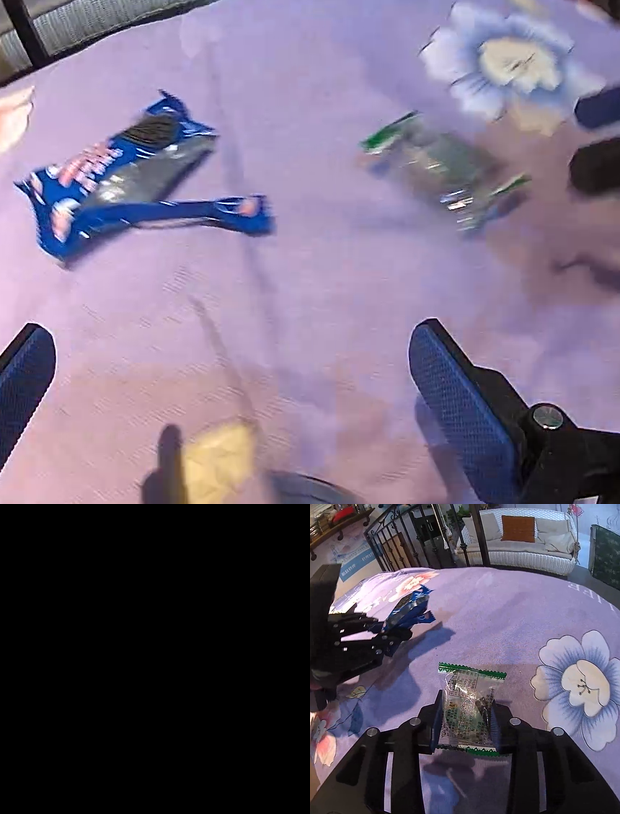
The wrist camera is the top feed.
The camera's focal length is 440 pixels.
Ranking pixel 241,81 and pixel 420,310 by distance from the camera, which comes out farther? -> Pixel 241,81
Let me know the depth of pixel 357,342. Answer in cm. -> 17.9 cm
How far away from the viewer does pixel 395,14 sit in cm? -> 31.4 cm
What depth would a depth sensor at the camera report for pixel 146,138 in cm? -> 23.9 cm
depth from camera for pixel 584,253
Answer in cm. -> 19.1 cm
Where along the depth axis is pixel 576,297, counting from the camera in cm? -> 17.5 cm
So how far is pixel 584,253 from pixel 357,342 in cm? -> 12.3 cm
I'm wondering how far pixel 395,14 is from pixel 420,310. Answer in cm. -> 24.9 cm
